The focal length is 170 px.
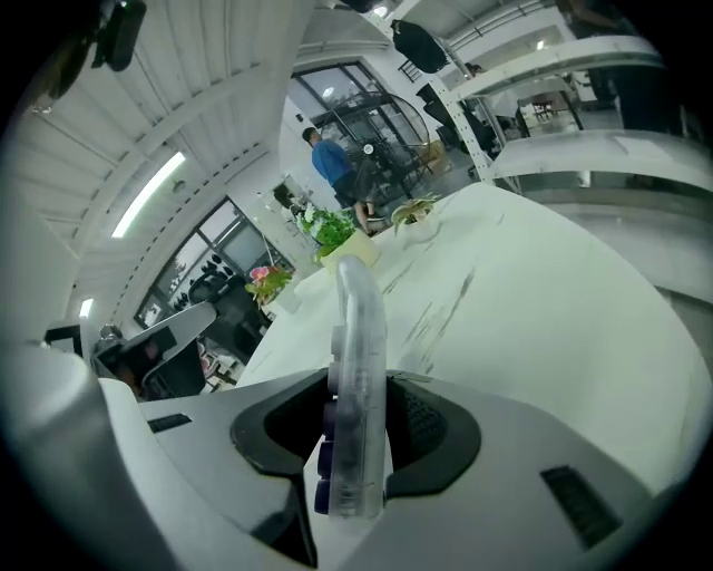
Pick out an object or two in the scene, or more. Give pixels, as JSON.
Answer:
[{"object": "calculator", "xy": [358, 367]}]

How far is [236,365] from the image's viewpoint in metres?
2.771

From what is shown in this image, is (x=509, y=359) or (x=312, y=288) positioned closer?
(x=509, y=359)

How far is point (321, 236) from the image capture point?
0.315m

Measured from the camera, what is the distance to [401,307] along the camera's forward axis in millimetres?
211

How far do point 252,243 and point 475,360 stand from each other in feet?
12.668

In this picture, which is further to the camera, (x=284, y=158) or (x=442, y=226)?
(x=284, y=158)

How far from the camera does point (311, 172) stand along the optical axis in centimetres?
309.7

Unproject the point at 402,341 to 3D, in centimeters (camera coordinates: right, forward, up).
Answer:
(4.7, 17.2, -5.9)

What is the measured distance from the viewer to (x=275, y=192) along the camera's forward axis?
2.600 meters

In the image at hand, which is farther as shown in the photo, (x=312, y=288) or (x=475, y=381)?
(x=312, y=288)

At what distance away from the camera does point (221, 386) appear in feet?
8.521

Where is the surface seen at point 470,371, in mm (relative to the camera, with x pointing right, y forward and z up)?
(87, 109, -66)

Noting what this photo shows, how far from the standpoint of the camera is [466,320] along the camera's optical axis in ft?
0.465

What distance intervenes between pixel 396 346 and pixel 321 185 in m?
3.871

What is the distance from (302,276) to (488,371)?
327.2cm

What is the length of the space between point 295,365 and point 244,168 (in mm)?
3972

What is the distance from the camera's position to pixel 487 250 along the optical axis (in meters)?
0.179
